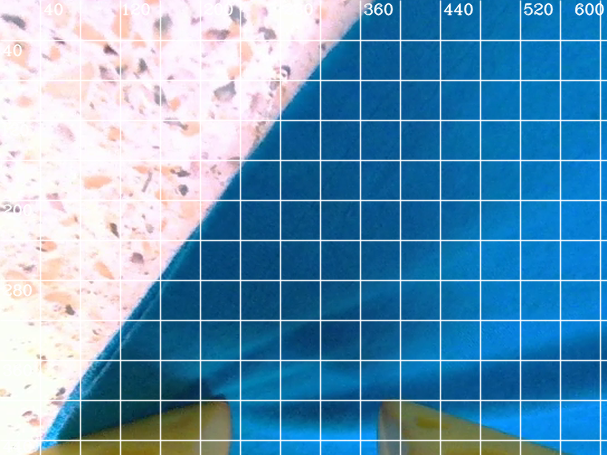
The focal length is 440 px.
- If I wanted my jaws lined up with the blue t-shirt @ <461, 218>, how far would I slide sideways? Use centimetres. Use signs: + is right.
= 3.1
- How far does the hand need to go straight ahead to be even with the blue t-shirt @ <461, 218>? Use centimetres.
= 1.3
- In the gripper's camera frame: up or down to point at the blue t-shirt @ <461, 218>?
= up
